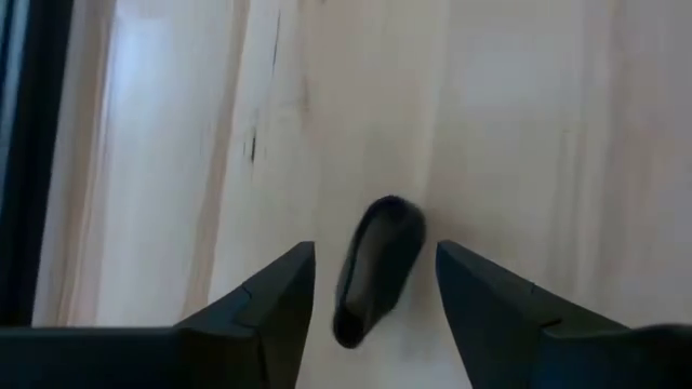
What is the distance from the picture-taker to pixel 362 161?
144 millimetres

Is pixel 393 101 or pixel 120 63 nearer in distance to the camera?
pixel 393 101

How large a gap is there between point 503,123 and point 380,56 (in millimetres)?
56

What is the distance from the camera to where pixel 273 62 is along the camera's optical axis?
0.15 meters

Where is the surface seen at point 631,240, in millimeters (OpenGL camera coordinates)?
(102, -15, -124)

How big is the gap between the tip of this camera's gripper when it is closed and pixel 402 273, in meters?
0.03

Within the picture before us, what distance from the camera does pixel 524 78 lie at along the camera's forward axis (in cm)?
13.3

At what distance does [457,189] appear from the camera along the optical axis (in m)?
0.14

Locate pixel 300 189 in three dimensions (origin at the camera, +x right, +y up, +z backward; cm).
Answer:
(-2.0, 0.3, -14.9)

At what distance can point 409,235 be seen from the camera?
13.0 centimetres

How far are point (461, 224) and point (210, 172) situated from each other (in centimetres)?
11.0

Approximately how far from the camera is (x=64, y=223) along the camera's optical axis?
173 millimetres

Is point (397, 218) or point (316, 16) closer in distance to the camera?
point (397, 218)

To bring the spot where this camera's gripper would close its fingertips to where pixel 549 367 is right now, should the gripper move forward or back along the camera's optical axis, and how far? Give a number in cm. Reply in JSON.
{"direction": "back", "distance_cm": 5.3}

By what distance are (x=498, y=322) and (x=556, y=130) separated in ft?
0.30

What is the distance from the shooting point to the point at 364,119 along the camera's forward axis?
0.474 feet

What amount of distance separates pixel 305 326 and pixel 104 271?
13.1cm

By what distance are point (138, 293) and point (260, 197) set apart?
76 millimetres

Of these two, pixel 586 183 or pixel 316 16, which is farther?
pixel 316 16

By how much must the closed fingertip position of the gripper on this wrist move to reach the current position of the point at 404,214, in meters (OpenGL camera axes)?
(0.011, 0.013, -0.021)

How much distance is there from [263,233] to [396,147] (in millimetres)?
67

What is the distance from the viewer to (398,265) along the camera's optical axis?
0.13 m

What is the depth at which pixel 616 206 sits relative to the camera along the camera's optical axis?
0.12 m

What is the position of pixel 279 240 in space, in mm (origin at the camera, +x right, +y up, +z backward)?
(-29, -18, -150)

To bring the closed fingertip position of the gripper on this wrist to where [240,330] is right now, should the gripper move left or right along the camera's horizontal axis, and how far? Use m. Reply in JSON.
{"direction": "left", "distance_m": 0.027}
